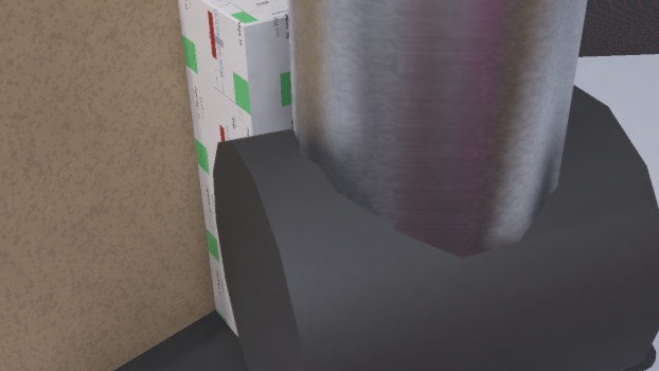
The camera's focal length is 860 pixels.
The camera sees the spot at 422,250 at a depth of 24 cm.
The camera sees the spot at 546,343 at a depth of 25 cm.
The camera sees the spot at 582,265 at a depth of 25 cm.
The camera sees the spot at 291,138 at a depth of 26 cm.
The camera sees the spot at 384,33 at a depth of 21 cm.
